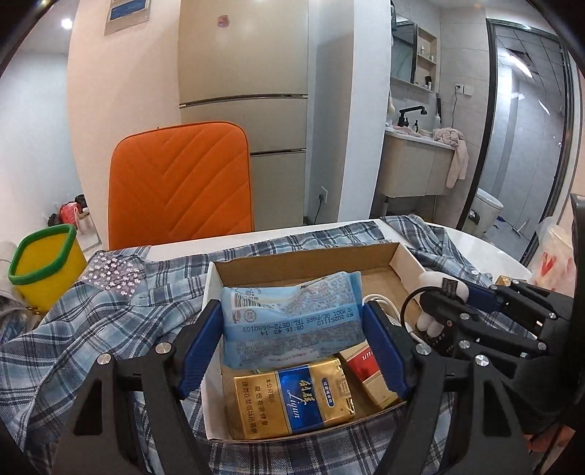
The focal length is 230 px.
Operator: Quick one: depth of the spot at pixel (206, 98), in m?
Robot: About 0.679 m.
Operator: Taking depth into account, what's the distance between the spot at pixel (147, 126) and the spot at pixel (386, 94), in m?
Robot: About 1.370 m.
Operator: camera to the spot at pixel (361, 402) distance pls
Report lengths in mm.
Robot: About 151 mm.
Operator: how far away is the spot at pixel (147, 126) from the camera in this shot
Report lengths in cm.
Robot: About 101.3 cm.
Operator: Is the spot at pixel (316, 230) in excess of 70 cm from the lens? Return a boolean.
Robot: False
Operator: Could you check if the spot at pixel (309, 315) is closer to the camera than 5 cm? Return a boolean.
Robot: False
